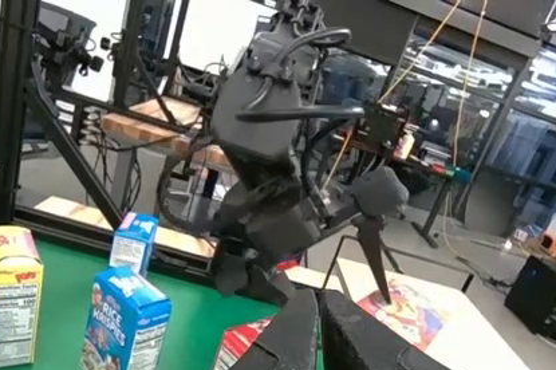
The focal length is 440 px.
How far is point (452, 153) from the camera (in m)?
4.66
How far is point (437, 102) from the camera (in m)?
4.53
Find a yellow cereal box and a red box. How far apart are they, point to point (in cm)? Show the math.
Yellow cereal box: pixel (12, 267), depth ≈ 39.3 cm
Red box: pixel (239, 337), depth ≈ 40.2 cm
Offset across the image ≈ 21.5 cm
Depth offset = 40.2 - 39.3 = 0.9 cm
Straight-line distance = sqrt(offset across the image^2 + depth offset^2) = sqrt(21.5^2 + 0.9^2) = 21.5 cm
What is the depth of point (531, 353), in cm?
288.7
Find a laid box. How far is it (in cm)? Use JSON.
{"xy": [131, 307], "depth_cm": 39.6}
